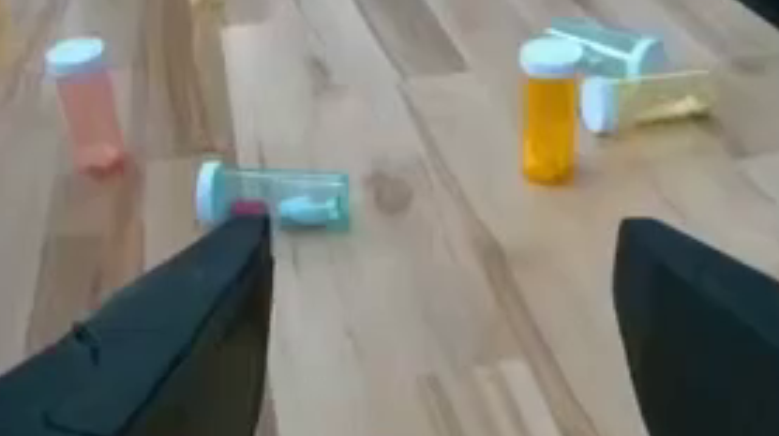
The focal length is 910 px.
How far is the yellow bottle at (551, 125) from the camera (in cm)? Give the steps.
True size ≈ 6.6 cm
Endpoints: (551, 37), (551, 184)
Apparent size = 184 − 37 = 147 px
Distance from the camera = focal length × true size ÷ apparent size = 910 × 6.6 ÷ 147 = 40.9 cm
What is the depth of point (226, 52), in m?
0.539
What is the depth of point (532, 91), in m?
0.386
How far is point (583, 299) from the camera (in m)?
0.340
